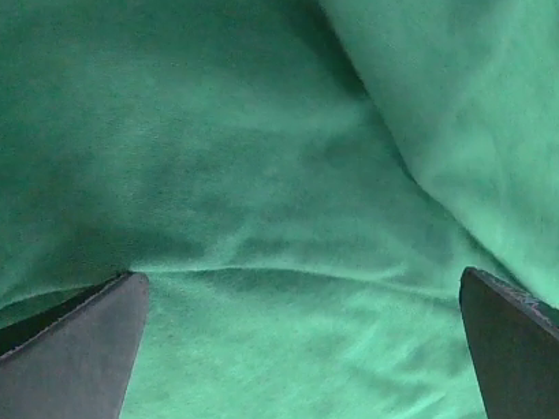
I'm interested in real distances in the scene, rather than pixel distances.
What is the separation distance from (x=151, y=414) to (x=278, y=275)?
0.199 feet

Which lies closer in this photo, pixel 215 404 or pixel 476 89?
pixel 476 89

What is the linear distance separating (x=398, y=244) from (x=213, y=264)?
5.8cm

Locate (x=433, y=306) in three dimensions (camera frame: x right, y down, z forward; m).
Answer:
(0.055, 0.034, 0.188)

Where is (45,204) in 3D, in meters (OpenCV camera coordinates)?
(-0.052, -0.001, 0.121)

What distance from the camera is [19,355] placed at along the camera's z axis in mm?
88

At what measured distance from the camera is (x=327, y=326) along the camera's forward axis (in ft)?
0.572

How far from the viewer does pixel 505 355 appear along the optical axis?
0.370 feet

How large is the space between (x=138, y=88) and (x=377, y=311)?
10.8cm

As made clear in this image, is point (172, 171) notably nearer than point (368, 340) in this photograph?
Yes

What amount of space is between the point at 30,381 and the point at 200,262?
0.054 m

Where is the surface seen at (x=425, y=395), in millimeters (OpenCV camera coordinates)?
(58, 74, 210)

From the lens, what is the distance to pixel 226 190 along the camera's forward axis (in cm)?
13.6

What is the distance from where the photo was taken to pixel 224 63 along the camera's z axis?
12.4cm

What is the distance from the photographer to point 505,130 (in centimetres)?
15.5

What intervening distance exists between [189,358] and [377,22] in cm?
10.7

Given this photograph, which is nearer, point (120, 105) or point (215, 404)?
point (120, 105)

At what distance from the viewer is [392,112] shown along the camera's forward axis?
0.141 meters

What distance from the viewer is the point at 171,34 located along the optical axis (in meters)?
0.117

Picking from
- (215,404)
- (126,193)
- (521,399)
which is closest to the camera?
(521,399)

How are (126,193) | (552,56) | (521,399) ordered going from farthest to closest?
(552,56), (126,193), (521,399)

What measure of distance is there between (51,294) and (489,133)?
125 mm

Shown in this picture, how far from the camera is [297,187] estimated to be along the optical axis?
14.5 cm
